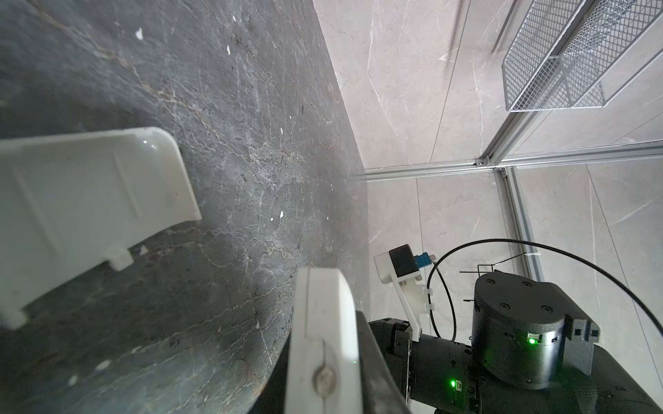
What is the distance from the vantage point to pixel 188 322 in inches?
4.16

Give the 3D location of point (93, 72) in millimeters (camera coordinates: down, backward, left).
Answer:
(-38, -77, 79)

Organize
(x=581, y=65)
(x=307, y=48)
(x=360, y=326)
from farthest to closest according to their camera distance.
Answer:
(x=581, y=65)
(x=307, y=48)
(x=360, y=326)

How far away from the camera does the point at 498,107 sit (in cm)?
56.2

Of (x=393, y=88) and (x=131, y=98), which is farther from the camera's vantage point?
(x=393, y=88)

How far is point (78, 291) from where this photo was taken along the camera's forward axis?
0.230 feet

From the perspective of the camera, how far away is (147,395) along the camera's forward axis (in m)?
0.09

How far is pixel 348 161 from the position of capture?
1.672ft

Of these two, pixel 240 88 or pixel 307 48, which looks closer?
pixel 240 88

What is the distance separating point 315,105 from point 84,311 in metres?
0.28

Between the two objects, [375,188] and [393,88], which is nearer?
[393,88]

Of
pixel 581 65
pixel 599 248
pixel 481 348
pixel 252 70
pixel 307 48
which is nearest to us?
pixel 252 70

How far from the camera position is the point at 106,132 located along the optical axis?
7.1 centimetres

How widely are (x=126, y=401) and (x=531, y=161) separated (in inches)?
39.84

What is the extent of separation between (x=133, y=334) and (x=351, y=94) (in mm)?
528

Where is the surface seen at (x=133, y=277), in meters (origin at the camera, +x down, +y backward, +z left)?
(0.028, -0.085, 0.072)

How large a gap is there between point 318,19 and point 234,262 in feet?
1.26

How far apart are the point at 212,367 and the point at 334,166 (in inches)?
12.01

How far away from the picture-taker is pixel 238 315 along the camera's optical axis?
0.452 feet

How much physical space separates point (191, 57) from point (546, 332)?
27.6 centimetres

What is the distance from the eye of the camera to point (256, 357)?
6.01 inches

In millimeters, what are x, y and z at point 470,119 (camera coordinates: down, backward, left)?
(-188, -604, -364)

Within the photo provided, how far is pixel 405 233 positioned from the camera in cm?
82.5
